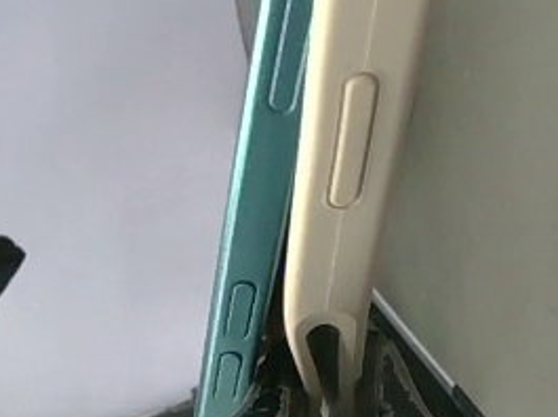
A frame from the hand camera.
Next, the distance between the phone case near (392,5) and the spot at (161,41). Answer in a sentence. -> The vector from the phone case near (392,5) to the spot at (161,41) has a length of 24.3 in.
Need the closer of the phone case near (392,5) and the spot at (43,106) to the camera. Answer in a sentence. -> Between the phone case near (392,5) and the spot at (43,106), the one that comes first in depth is the phone case near (392,5).
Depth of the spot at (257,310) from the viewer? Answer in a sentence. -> The depth of the spot at (257,310) is 4.7 in.
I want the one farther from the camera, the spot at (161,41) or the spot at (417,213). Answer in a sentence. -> From the camera's viewpoint, the farther of the spot at (161,41) and the spot at (417,213) is the spot at (161,41).
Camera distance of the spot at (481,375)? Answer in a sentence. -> Along the camera's viewing axis, the spot at (481,375) is 16.1 in out.
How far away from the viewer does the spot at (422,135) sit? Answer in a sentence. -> The camera sees the spot at (422,135) at a depth of 16.2 in.
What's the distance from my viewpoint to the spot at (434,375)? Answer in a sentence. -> The z-distance from the camera to the spot at (434,375) is 18.2 in.
